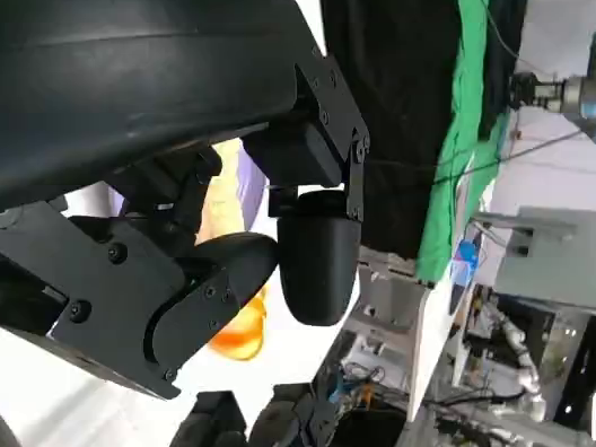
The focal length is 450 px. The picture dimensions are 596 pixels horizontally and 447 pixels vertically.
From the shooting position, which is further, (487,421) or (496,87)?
(487,421)

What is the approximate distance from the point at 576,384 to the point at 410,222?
4.180 m

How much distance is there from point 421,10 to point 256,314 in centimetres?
66.5

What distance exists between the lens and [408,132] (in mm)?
936

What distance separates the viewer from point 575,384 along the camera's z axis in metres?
4.120

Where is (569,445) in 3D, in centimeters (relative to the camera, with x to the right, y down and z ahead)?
(122.0, 100.3, 196.1)

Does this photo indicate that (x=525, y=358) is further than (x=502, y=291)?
Yes

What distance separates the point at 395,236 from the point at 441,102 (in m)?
0.329

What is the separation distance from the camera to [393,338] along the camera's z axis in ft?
4.629

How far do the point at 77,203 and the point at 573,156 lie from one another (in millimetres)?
1834

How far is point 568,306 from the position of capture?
1172 millimetres

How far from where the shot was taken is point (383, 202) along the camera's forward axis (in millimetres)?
1032

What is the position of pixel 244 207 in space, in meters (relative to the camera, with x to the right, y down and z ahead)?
(-0.057, -0.017, 0.473)

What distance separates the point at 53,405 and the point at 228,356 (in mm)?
179

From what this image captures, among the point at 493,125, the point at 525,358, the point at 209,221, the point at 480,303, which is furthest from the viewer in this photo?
the point at 480,303

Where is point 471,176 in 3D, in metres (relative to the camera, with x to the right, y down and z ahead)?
(0.444, -0.121, 1.133)

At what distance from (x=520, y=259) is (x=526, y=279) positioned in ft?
0.269

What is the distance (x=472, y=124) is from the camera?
3.292 feet

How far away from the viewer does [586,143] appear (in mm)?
1634

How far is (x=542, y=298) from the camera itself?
1199 mm

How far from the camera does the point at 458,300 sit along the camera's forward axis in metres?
1.554

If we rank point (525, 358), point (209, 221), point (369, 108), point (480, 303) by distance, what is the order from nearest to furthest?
point (209, 221), point (369, 108), point (525, 358), point (480, 303)

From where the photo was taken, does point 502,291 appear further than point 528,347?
No
